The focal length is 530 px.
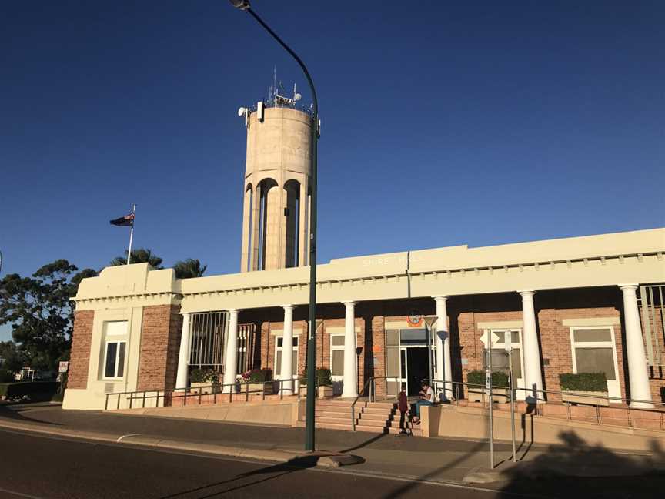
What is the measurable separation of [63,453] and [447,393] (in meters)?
13.1

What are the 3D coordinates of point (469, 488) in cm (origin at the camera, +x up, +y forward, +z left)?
(-439, 975, -252)

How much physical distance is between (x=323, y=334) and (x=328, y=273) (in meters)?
3.56

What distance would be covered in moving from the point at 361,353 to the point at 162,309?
10.9m

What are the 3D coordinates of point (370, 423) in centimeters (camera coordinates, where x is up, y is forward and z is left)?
(-592, 1811, -130)

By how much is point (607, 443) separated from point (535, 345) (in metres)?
4.83

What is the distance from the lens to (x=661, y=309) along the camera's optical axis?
17.7 meters

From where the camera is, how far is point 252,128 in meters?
39.1

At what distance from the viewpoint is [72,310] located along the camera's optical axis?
183ft

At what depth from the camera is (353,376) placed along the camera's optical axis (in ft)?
71.9

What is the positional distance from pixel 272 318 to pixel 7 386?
23697 mm

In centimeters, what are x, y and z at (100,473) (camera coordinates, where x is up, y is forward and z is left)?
(-450, 1067, 467)

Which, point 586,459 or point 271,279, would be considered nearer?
point 586,459

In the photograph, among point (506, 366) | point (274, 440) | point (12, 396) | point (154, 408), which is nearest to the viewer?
point (506, 366)

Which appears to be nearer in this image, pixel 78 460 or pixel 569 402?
pixel 78 460

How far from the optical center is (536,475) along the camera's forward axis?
1069 cm

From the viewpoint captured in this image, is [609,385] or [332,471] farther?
[609,385]

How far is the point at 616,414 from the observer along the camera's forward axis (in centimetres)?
1505

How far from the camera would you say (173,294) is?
27.6m

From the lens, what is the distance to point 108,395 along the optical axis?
2731 cm

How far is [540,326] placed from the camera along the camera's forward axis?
2058 cm

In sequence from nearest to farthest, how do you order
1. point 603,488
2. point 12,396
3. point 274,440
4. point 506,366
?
point 603,488 < point 506,366 < point 274,440 < point 12,396

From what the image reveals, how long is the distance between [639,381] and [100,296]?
26236 mm
